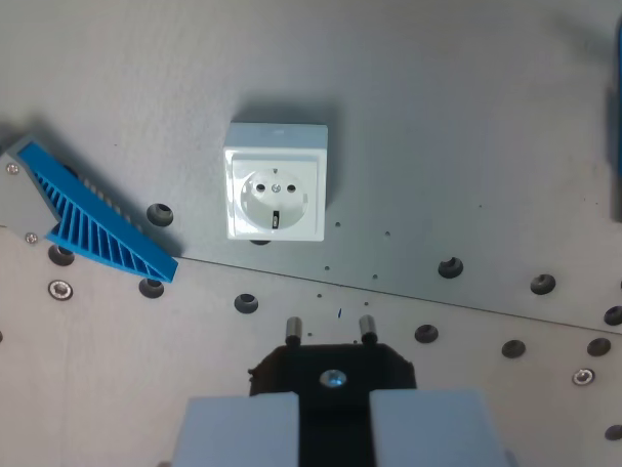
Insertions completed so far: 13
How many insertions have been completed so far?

13 insertions

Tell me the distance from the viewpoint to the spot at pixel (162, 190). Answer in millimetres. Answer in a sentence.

The distance between the lens and the spot at pixel (162, 190) is 413 millimeters.

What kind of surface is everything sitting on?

A grey metal surface with holes

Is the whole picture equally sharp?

No, the middle is fairly clear, but the pale parts at the bottom edge are blurry.

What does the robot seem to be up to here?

Possibly plugging something into a socket

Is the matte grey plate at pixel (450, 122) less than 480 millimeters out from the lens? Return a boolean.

True

